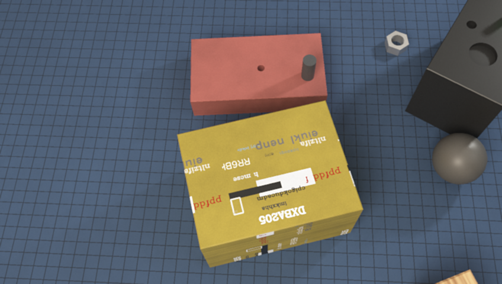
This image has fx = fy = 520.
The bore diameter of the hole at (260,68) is 0.3 in.
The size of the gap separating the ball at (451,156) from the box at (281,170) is 3.2 in.
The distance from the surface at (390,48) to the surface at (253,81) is 5.5 in.
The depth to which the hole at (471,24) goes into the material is 0.2 in.
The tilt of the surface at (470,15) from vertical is 90°.
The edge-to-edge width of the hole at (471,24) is 0.3 in.
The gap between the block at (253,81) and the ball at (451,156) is 3.9 in.
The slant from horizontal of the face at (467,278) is 0°.
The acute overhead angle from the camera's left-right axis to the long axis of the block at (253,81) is 2°.
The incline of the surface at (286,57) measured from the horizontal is 0°.
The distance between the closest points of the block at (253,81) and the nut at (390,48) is 2.6 in.
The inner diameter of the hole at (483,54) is 0.9 in.
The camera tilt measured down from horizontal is 65°.
